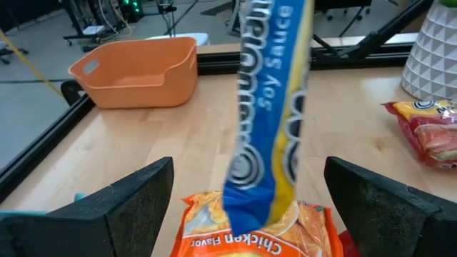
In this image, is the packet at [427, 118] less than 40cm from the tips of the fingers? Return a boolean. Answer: true
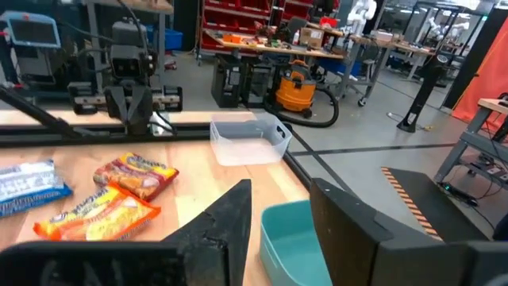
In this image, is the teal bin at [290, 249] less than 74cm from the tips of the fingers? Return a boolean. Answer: true
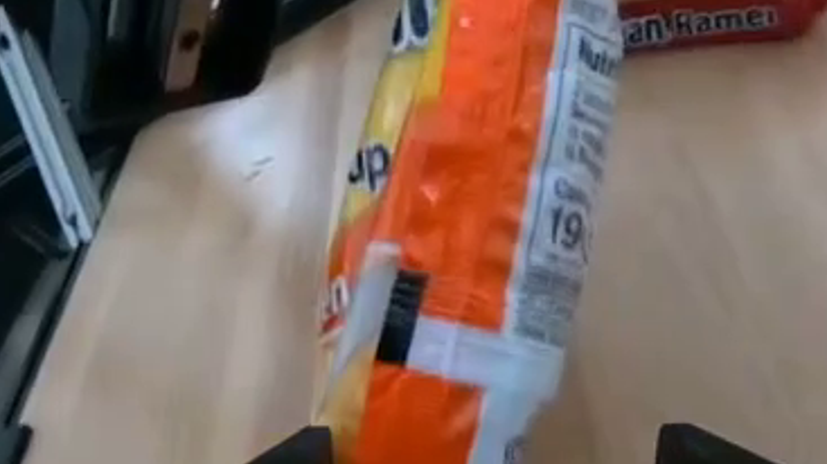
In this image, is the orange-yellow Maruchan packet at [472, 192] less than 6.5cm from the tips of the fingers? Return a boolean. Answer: true
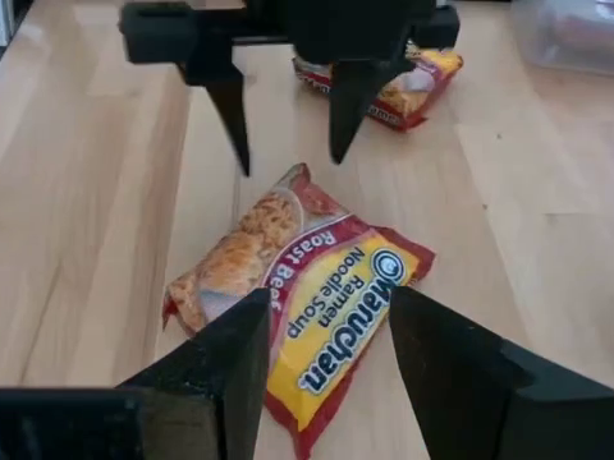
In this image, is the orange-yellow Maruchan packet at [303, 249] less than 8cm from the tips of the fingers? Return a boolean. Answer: false
